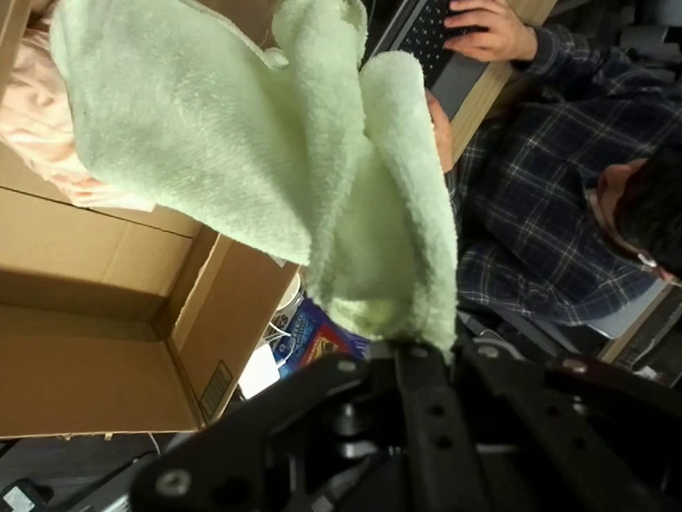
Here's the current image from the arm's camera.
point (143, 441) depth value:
1.998 metres
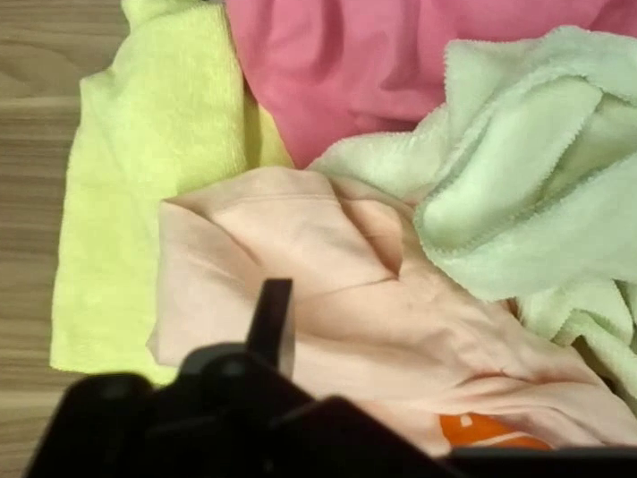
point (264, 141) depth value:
0.344 metres
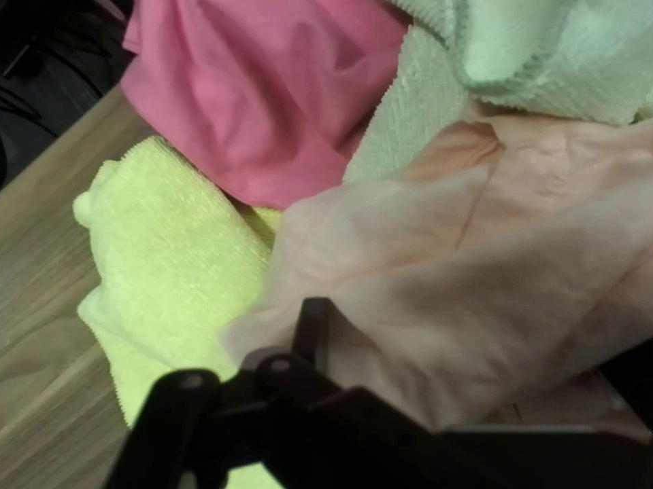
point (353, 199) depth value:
0.164 metres
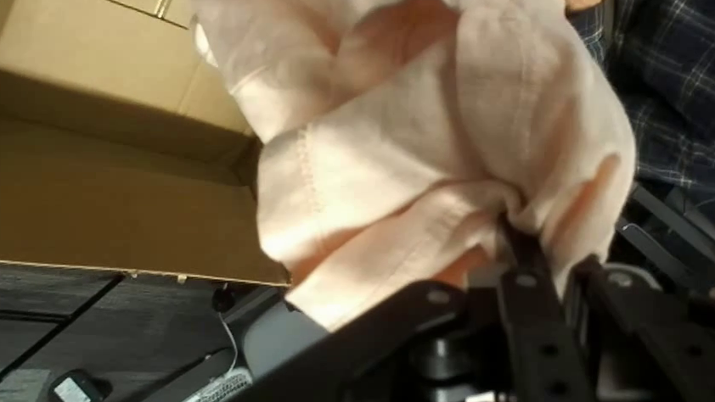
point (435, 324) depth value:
0.112 metres
